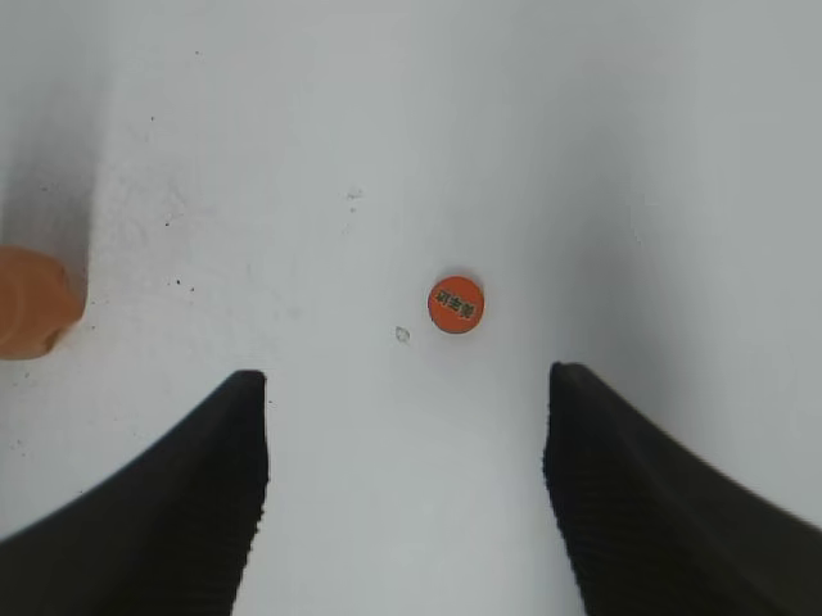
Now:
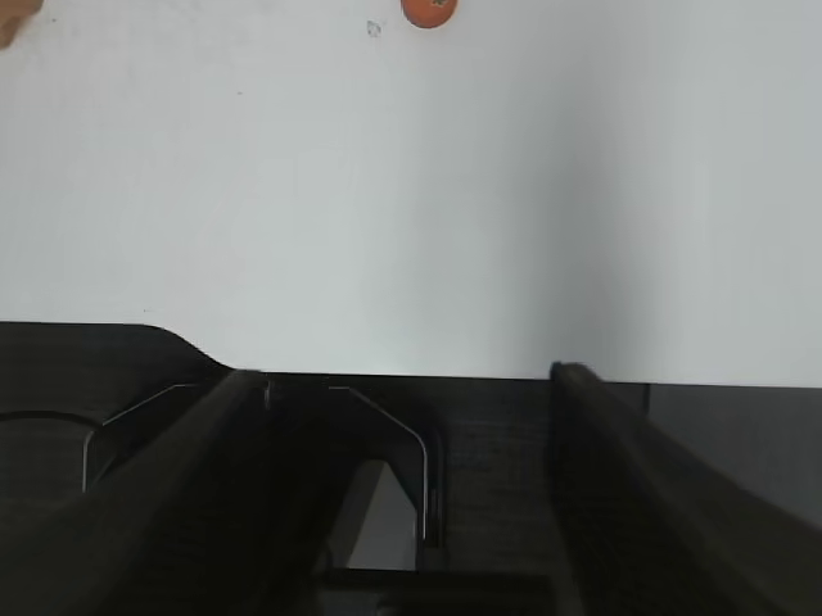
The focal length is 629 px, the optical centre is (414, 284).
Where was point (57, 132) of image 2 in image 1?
[91, 440]
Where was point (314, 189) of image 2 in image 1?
[345, 499]
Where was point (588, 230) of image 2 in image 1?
hidden
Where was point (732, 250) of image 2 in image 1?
hidden
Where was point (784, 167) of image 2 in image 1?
out of view
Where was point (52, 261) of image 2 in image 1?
hidden
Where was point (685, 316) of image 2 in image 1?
out of view
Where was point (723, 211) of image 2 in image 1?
hidden
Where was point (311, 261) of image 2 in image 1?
[343, 579]
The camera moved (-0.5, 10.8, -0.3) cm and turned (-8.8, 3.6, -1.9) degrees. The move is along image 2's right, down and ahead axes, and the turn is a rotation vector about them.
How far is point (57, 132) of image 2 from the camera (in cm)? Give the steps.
Match in image 1: (91, 440)
Lens distortion: small
With the camera's turn undone = (91, 440) rotated by (8.8, -3.6, 1.9) degrees = (45, 333)
Disparity in y = 333 - 132 = 201 px
Pixels from centre = 333 - 284 = 49 px
Depth = (focal length * move down - pixels from centre * move ahead) / disparity = (629 * 10.8 - 49 * (-0.3)) / 201 = (6793.2 - (-14.7)) / 201 = 6807.9 / 201 = 33.9 cm
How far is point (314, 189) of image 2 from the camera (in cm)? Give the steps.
Match in image 1: (345, 499)
Lens distortion: small
With the camera's turn undone = (345, 499) rotated by (8.8, -3.6, 1.9) degrees = (303, 394)
Disparity in y = 394 - 189 = 205 px
Pixels from centre = 394 - 284 = 110 px
Depth = (focal length * move down - pixels from centre * move ahead) / disparity = (629 * 10.8 - 110 * (-0.3)) / 205 = (6793.2 - (-33)) / 205 = 6826.2 / 205 = 33.3 cm
